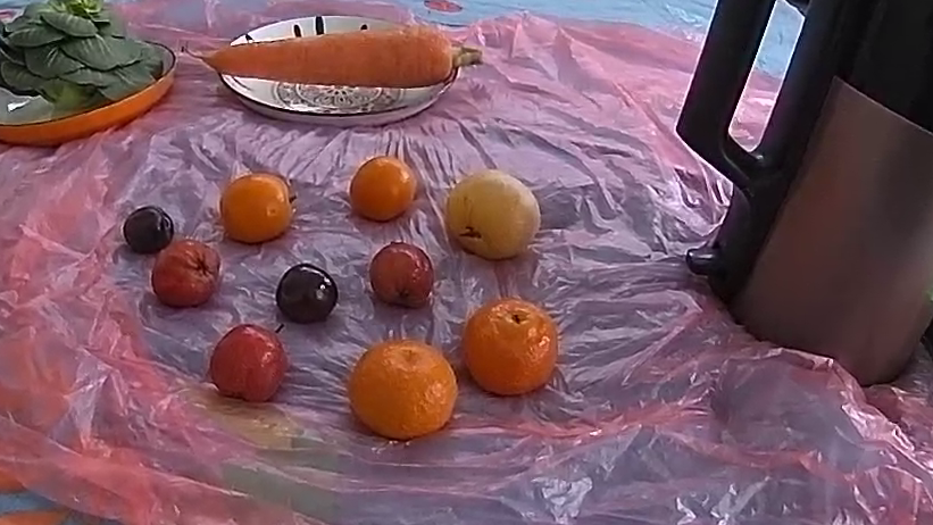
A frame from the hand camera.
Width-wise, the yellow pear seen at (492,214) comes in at 2.1 inches.
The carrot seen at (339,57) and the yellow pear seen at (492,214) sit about 8.6 inches from each other.
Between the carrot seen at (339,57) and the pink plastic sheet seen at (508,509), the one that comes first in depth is the pink plastic sheet.
